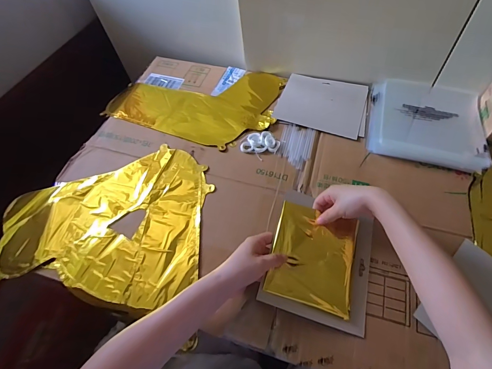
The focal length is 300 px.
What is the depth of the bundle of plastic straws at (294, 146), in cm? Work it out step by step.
Edge pixels: (309, 128), (297, 170)
Actual span ≈ 9.1 cm
Span in pixels = √((309 - 297)² + (170 - 128)²) = 44 px
Distance = focal length · actual span / span in pixels = 300 · 9.1 / 44 = 62.0 cm
